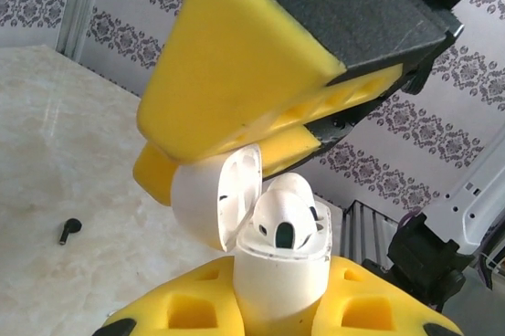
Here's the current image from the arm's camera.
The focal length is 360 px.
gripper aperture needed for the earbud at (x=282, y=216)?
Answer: My estimate is 13 mm.
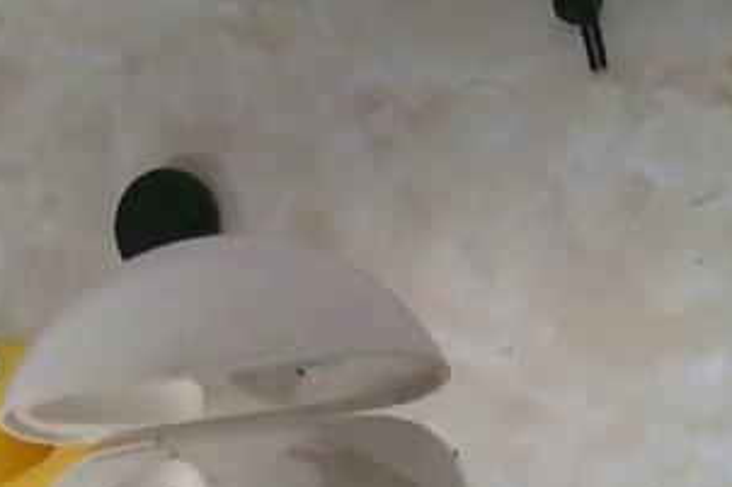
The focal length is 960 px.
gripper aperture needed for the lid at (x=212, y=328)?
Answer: My estimate is 19 mm.
